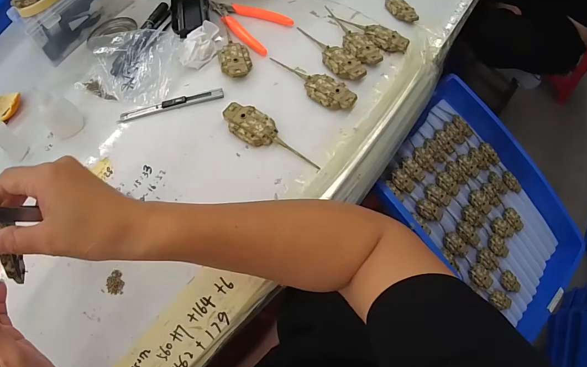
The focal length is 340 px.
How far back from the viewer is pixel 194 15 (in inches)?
17.16

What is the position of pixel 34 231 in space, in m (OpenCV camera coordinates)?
(-0.163, 0.030, 0.166)

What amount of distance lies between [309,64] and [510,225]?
1.903 ft

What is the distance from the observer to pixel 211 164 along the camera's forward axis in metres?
0.350

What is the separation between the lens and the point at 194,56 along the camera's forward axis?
387 mm

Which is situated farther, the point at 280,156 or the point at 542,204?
the point at 542,204

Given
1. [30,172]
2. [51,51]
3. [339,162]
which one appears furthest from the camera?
[51,51]

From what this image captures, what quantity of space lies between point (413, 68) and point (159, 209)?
361mm

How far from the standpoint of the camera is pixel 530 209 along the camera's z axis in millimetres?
683

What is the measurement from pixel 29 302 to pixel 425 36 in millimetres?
635

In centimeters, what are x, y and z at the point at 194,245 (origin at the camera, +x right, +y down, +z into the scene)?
(-6.4, 4.0, 21.1)

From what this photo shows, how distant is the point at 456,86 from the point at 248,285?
0.698 meters

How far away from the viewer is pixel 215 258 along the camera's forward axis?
0.722 feet

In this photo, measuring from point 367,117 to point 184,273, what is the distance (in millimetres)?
261

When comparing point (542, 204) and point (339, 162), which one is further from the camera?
point (542, 204)

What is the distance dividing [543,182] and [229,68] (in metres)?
0.741

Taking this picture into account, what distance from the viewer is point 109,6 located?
420mm

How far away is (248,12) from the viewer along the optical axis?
437 millimetres

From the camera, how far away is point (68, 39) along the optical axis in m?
0.399

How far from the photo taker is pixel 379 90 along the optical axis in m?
0.397

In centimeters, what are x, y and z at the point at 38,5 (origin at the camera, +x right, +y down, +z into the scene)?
(-35.2, -25.7, 32.6)

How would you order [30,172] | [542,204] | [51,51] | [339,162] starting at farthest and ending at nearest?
[542,204] → [51,51] → [339,162] → [30,172]

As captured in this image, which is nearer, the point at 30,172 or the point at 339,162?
the point at 30,172
